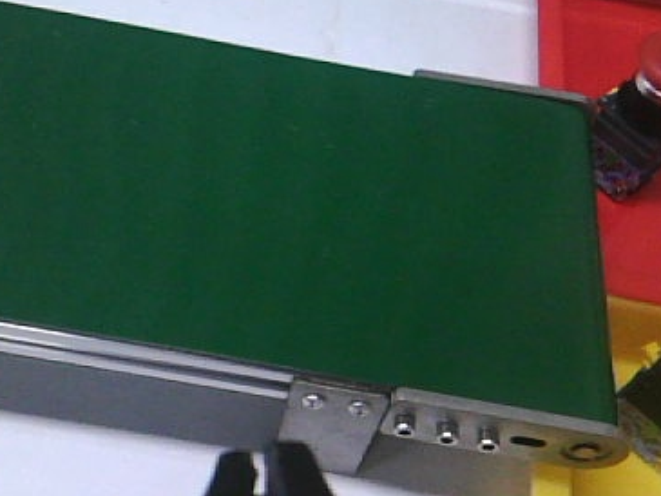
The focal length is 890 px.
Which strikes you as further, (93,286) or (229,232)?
(229,232)

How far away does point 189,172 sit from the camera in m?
0.33

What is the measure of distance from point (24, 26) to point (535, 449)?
25.8 centimetres

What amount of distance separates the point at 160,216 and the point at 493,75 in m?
0.24

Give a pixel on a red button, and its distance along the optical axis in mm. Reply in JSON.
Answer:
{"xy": [654, 105], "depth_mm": 409}

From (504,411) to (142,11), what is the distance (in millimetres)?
304

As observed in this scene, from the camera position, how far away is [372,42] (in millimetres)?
496

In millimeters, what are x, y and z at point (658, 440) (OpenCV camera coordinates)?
(127, 75, 358)

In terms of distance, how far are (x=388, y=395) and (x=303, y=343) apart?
3.3 cm

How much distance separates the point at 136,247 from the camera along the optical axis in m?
0.31

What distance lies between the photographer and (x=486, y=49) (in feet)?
1.66

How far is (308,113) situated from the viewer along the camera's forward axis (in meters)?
0.36

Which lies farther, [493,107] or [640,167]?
[640,167]

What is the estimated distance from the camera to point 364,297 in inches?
12.38

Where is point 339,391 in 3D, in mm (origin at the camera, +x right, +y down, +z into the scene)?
(3, 48, 295)

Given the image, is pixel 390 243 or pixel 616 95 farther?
pixel 616 95

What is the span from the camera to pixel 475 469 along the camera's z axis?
0.36 metres

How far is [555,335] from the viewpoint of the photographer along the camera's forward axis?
0.32 metres
